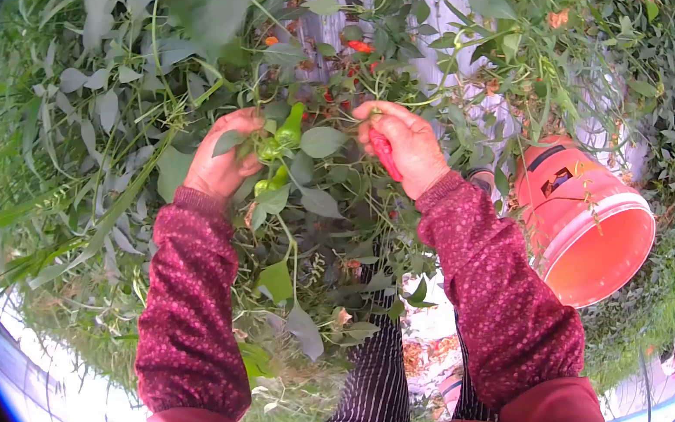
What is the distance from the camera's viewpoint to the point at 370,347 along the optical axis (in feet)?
1.428

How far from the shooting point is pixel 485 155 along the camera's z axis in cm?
48.6

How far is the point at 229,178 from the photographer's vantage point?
0.297m

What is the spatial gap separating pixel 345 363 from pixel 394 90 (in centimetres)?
47.7

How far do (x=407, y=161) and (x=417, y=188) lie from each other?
3.5 centimetres

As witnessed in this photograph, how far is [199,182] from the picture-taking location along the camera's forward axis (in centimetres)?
27.0

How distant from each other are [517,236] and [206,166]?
337 millimetres

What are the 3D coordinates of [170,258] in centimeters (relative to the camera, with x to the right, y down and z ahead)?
(-17.2, 5.0, 23.3)

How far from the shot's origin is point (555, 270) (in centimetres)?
44.4

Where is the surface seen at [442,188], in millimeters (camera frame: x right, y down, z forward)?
(105, -22, 254)

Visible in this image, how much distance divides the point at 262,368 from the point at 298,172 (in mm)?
386

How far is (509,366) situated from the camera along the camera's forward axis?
0.573ft

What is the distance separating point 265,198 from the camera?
20.4 centimetres

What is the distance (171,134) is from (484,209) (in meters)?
0.369

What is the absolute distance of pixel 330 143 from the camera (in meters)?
0.231

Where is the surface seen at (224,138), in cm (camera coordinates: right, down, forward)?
(-11.5, -7.1, 24.8)

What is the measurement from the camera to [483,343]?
0.675ft
